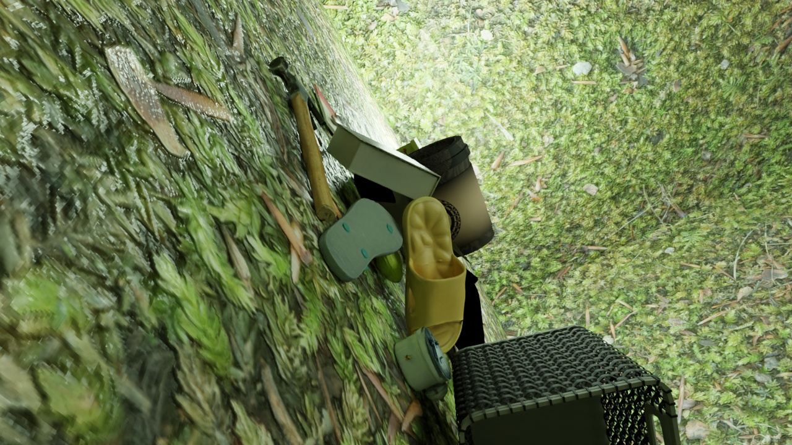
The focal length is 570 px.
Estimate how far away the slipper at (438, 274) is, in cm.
92.4
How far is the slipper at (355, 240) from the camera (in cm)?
82.7
